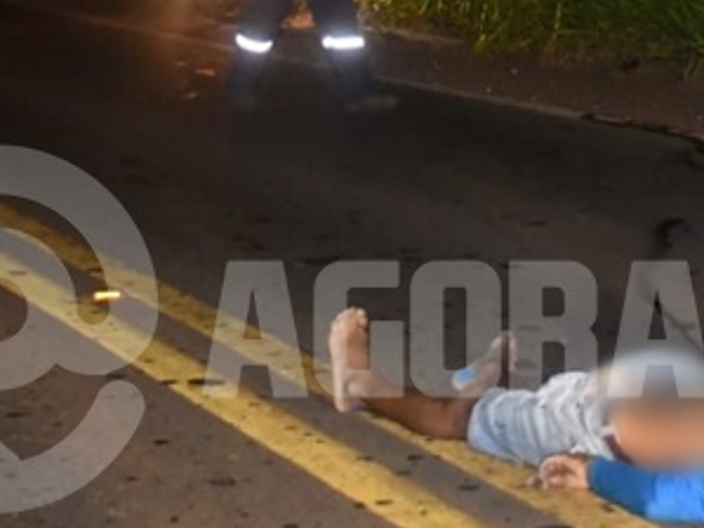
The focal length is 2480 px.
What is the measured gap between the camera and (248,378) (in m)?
7.21

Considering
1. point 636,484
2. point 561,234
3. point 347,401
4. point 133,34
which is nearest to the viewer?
point 636,484

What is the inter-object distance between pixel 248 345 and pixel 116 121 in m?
5.18

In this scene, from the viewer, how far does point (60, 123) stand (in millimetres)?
12540

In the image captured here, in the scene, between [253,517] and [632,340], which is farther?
[632,340]

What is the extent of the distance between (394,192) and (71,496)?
14.4 feet

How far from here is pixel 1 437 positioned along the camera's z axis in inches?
266

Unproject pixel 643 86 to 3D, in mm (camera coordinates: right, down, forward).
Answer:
(1657, -1009, 14019)

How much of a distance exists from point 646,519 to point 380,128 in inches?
266

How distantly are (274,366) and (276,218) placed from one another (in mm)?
2526

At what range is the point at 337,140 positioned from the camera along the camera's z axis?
11.9 meters

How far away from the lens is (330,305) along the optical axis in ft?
26.9

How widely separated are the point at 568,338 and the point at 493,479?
1.70m

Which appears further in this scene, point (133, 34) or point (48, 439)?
point (133, 34)

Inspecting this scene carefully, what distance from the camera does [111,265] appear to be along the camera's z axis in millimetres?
8871

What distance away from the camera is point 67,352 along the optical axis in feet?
25.0

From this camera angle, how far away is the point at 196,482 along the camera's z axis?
6.24 meters

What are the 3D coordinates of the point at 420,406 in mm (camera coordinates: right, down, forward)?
(178, 371, 6464)

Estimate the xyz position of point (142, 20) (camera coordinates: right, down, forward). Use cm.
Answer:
(-158, -184, 1869)

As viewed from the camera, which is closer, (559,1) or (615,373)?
(615,373)

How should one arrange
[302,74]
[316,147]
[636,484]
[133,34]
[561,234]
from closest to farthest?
[636,484] < [561,234] < [316,147] < [302,74] < [133,34]

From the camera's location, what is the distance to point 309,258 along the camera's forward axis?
29.6 ft

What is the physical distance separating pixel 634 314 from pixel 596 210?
6.12 feet
